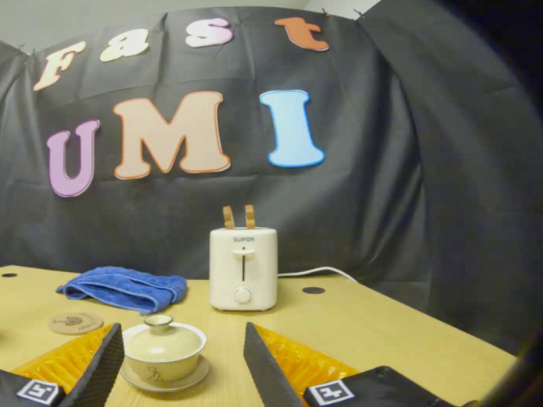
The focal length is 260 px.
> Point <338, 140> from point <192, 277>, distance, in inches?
About 25.8in, straight-line.
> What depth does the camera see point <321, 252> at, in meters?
About 0.716m from the camera.
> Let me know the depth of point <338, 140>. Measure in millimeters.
748mm from the camera.
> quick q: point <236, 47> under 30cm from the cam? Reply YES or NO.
NO
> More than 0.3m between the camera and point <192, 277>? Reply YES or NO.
YES
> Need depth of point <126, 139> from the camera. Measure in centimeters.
It's about 69.1cm away.
